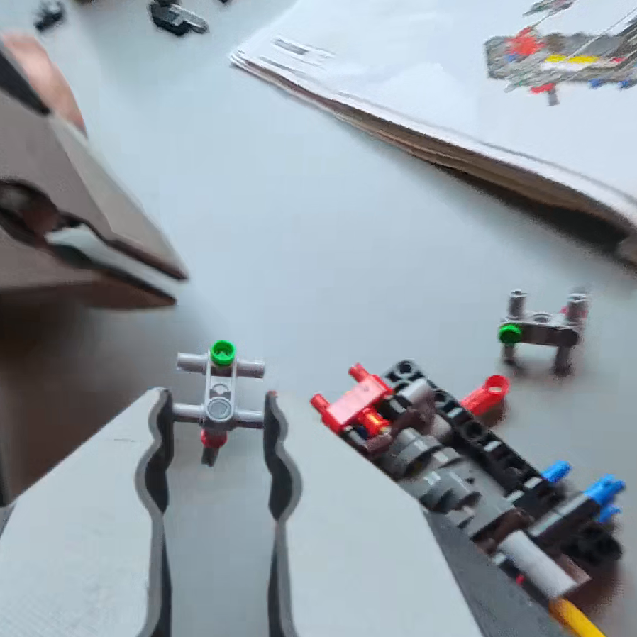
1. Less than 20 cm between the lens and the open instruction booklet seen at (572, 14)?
No.
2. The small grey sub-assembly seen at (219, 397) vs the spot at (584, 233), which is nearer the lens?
The small grey sub-assembly seen at (219, 397) is nearer.
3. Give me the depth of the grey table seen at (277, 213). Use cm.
29.0 cm from the camera.
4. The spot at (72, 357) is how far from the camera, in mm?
It's 266 mm away.
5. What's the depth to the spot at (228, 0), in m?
Estimated at 0.424 m.
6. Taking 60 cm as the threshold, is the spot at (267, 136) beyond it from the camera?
No.
